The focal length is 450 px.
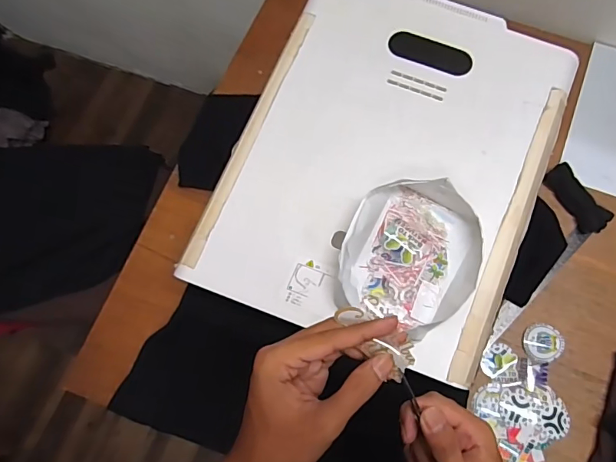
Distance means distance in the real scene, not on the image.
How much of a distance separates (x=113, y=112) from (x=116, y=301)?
1.30 m

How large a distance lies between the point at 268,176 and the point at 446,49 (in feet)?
1.03

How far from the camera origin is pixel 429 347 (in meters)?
0.53

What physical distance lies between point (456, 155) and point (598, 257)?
32.5cm

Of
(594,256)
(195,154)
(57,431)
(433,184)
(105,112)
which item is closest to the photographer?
(433,184)

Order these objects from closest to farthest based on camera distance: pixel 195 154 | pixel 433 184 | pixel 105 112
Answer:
pixel 433 184
pixel 195 154
pixel 105 112

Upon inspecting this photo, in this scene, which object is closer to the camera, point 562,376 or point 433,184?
point 433,184

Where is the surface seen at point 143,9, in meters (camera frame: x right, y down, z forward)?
(-0.550, -0.753, 1.761)

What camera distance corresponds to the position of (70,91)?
1.96 m

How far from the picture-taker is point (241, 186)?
2.090ft

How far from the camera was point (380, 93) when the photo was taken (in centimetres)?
64.8

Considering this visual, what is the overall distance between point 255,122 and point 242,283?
0.741ft

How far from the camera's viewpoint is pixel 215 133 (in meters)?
0.86

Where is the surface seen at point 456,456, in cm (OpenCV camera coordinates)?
(10.8, 16.5, 30.7)

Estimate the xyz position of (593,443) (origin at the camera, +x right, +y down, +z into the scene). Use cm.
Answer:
(42.7, 31.8, 60.1)

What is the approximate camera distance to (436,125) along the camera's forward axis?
2.046 ft

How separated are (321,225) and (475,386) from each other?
1.148ft

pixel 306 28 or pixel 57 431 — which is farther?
pixel 57 431

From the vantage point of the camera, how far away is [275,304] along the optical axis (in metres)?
0.58

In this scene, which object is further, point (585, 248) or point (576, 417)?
point (585, 248)

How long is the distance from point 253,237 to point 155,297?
10.31 inches

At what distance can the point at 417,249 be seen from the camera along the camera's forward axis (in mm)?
557

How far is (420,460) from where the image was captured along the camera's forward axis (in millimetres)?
335
